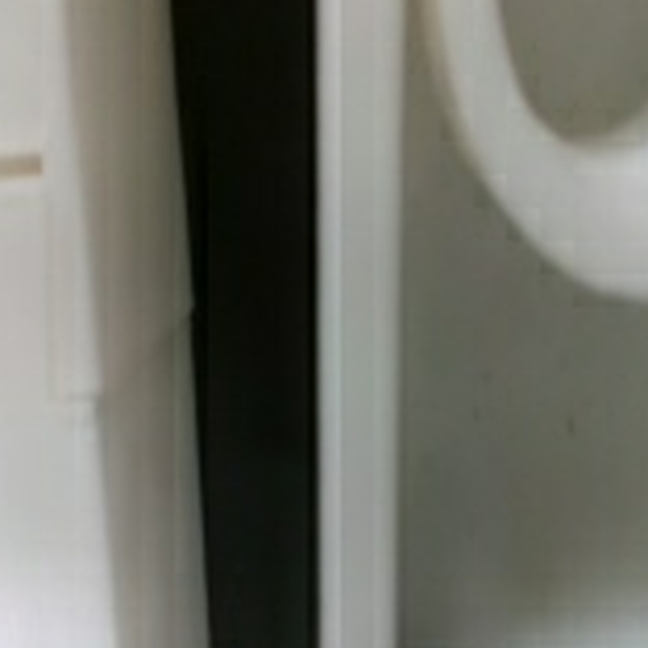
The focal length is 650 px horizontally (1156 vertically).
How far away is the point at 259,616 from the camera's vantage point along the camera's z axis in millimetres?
108

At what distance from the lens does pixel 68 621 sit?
0.267 ft

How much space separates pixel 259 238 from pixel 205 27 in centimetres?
1.9

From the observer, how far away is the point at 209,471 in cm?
10.7

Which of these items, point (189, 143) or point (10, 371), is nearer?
point (10, 371)

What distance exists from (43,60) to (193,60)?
0.029 m

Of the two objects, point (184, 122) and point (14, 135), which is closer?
point (14, 135)

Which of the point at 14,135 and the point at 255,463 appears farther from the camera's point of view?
the point at 255,463

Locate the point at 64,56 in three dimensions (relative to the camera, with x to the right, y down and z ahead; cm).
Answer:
(-2.9, -1.7, 7.4)

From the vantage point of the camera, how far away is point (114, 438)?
0.081 metres

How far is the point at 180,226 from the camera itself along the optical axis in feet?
0.331

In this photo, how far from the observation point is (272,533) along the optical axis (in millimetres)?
106

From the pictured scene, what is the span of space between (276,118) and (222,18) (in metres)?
0.011

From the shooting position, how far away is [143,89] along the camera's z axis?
0.298ft

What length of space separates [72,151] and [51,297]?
10 millimetres

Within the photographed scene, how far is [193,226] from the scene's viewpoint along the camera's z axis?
103 mm

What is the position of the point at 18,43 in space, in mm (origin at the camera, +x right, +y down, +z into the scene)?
(-34, -18, 74)

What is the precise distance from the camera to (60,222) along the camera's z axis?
76 mm

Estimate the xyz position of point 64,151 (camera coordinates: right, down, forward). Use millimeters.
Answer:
(-30, -11, 75)

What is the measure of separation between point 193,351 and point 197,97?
22 millimetres
